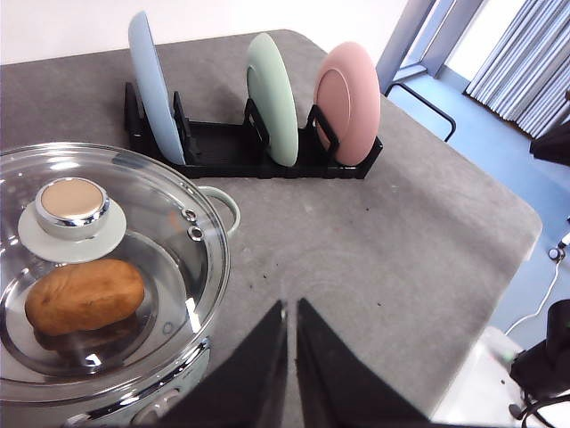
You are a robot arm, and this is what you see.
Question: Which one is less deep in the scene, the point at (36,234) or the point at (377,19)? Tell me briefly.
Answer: The point at (36,234), I think.

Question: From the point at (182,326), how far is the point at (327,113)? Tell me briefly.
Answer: Approximately 19.2 inches.

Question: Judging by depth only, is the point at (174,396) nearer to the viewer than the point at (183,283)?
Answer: Yes

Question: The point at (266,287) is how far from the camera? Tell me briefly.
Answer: The point at (266,287) sits about 20.8 inches away.

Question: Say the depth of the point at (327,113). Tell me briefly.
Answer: The depth is 27.8 inches.

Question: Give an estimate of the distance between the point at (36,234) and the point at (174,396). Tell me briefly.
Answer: Best guess: 6.2 inches.

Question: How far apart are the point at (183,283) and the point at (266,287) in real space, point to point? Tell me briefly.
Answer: About 4.8 inches, straight-line.

